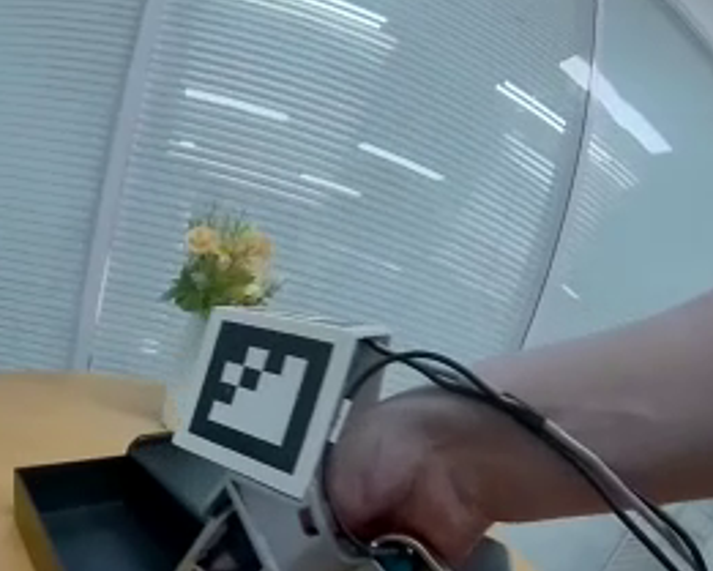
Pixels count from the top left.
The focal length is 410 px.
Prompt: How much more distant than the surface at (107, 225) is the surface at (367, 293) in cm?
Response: 25.2

